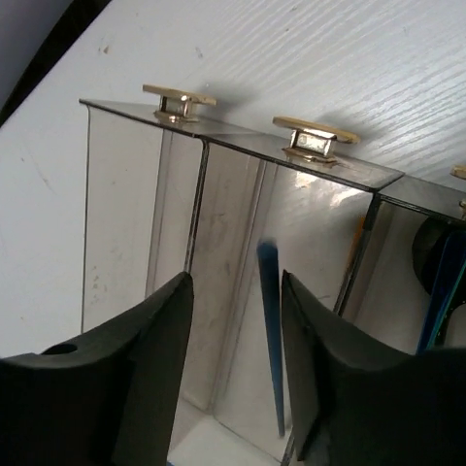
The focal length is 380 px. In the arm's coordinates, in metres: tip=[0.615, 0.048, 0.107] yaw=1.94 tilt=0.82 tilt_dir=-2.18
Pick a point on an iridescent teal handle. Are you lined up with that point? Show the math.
Iridescent teal handle: pixel (448, 282)
Spot straight below the gripper: (317, 238)
Error right in the image ≈ 0.071 m
Error up in the image ≈ -0.011 m
Image right, in the arm's axes = (cos(yaw), sin(yaw)) = (cos(1.94), sin(1.94)) = (-0.361, 0.933)
Image up, in the arm's axes = (-sin(yaw), cos(yaw)) = (-0.933, -0.361)
Move = error right × image right + error up × image up = 0.071 × (-0.361, 0.933) + (-0.011) × (-0.933, -0.361) = (-0.015, 0.070) m
Goal = tip + move = (0.615, 0.048) + (-0.015, 0.070) = (0.600, 0.118) m
Distance to move = √((-0.015)² + 0.070²) = 0.072 m
Lined up (within 0.02 m)? 0.072 ≥ 0.02, so no
